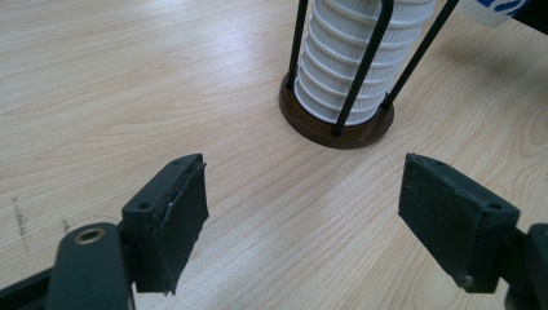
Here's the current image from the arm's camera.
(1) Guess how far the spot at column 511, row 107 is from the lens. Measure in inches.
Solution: 12.0 in
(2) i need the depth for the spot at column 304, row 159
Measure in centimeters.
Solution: 22.8 cm
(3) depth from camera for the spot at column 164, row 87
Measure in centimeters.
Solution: 25.5 cm
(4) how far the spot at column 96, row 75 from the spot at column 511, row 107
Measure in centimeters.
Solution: 42.6 cm
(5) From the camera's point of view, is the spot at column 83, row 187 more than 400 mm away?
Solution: nope
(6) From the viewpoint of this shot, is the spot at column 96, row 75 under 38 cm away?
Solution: yep
